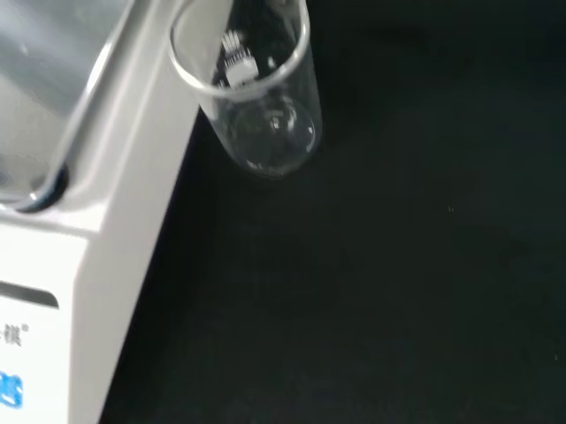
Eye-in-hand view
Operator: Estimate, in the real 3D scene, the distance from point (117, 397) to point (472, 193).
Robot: Roughly 18 centimetres in a straight line.
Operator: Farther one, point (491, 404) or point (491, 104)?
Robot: Point (491, 104) sits farther back.
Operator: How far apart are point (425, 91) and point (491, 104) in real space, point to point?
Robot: 3 centimetres
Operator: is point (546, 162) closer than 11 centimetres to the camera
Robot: No.
